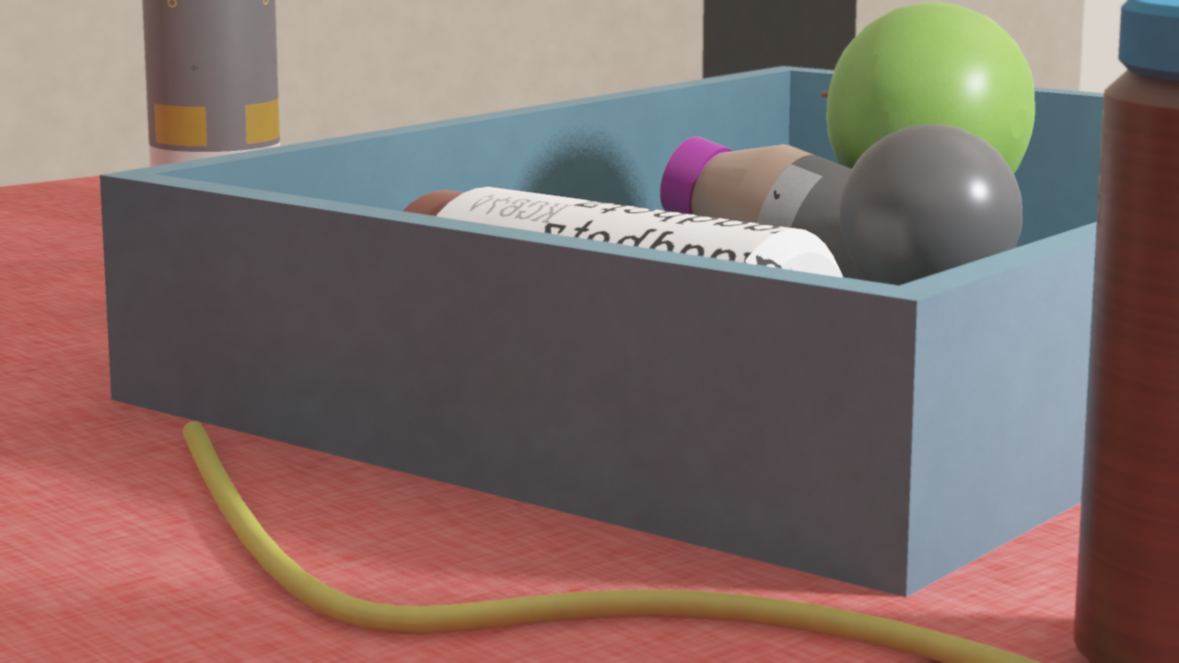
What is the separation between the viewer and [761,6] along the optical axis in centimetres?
343.8

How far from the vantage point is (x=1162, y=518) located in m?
0.454

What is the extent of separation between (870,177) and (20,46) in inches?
146.34

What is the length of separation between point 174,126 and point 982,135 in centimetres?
40.1

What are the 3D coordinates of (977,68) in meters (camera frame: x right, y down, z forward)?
(0.132, -0.089, 0.737)

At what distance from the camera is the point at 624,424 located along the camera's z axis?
581 mm

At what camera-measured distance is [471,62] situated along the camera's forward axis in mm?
4853

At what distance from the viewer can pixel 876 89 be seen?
74.2cm

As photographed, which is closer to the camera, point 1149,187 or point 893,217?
point 1149,187

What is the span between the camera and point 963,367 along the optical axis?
541mm

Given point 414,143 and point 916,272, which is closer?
point 916,272

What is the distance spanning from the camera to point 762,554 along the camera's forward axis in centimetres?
56.0

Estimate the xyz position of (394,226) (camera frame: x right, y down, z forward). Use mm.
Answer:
(-56, -30, 620)

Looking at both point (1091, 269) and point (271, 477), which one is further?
point (271, 477)

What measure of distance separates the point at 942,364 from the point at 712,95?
425 millimetres

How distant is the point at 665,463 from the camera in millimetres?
574
